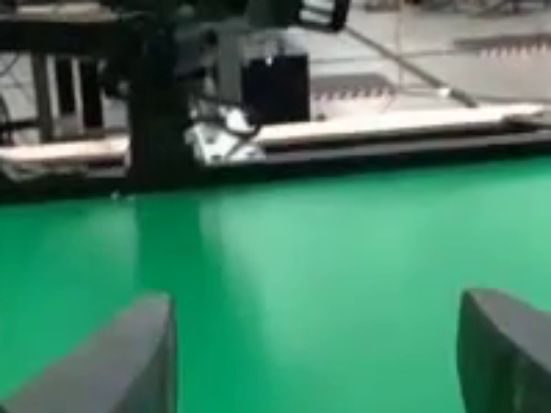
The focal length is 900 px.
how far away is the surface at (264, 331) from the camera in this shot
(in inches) ~21.6 in.
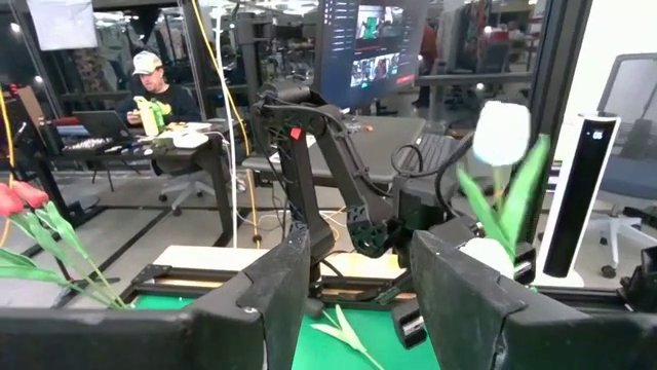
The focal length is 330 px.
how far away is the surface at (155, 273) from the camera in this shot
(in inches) ~28.4 in.
